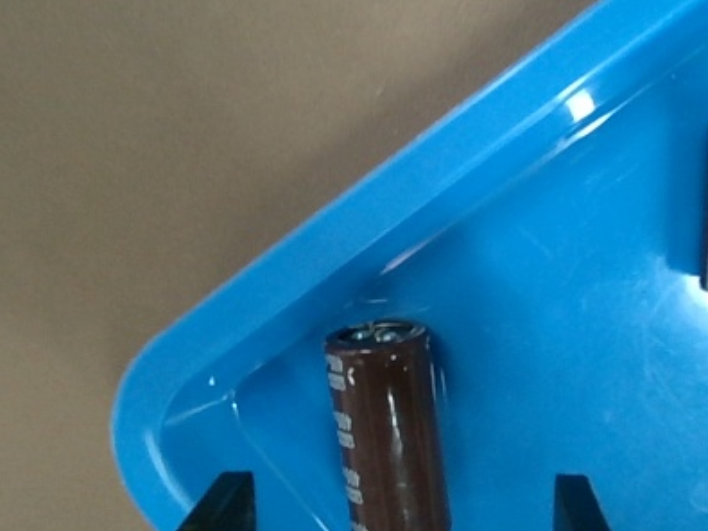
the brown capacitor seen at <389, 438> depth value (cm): 18.4
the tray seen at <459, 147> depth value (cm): 16.5
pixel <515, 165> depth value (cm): 18.7
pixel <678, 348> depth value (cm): 19.4
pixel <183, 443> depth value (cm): 20.2
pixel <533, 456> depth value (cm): 20.9
